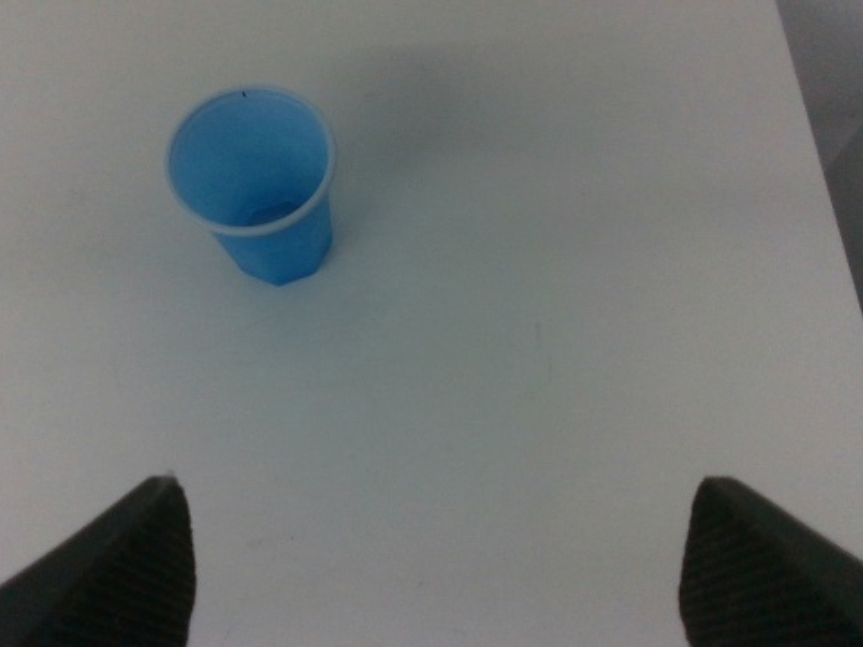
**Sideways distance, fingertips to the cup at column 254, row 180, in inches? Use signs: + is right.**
-3.0

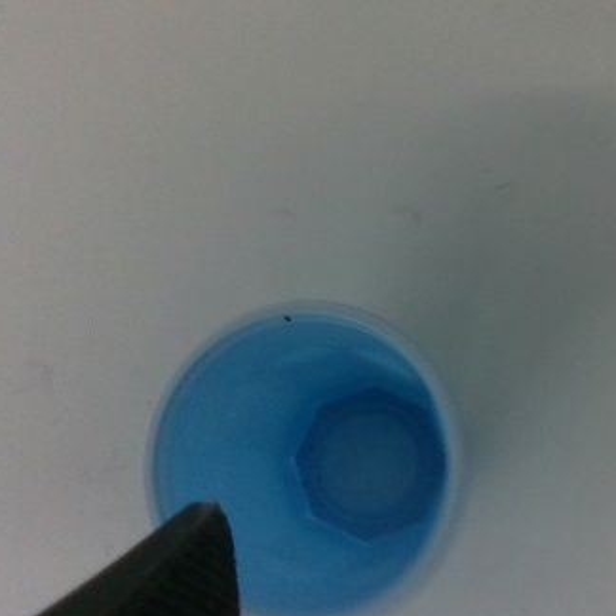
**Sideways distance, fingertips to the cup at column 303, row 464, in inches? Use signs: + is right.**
-2.0

